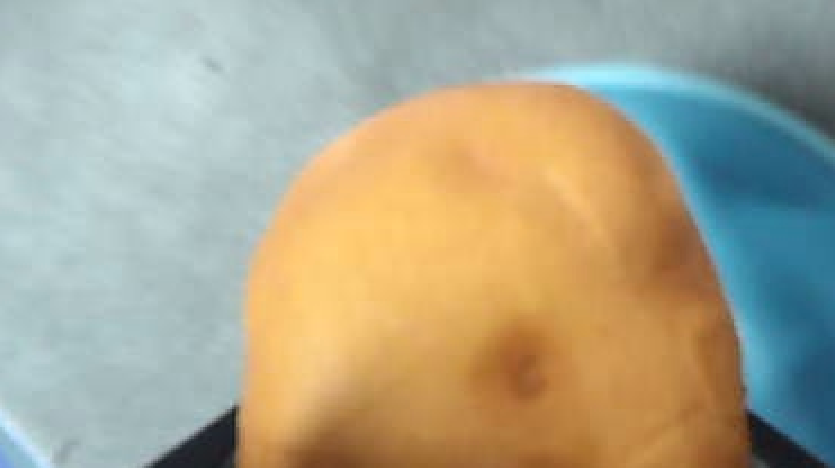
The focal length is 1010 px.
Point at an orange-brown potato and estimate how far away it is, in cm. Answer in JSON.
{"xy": [494, 448], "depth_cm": 9.0}
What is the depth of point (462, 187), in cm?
9.8
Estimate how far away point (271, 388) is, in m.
0.097
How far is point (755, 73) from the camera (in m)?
0.223
